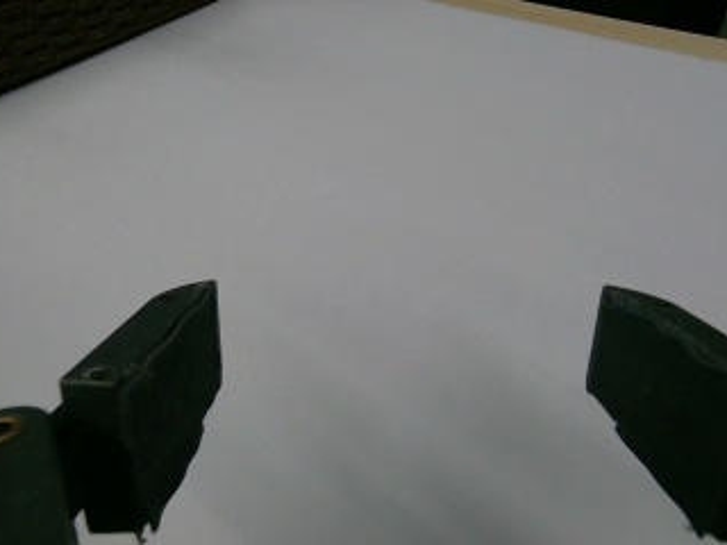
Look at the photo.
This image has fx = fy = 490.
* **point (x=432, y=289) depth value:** 8.7 in
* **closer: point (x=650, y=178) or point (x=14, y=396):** Point (x=14, y=396)
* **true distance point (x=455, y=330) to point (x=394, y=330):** 1.0 in
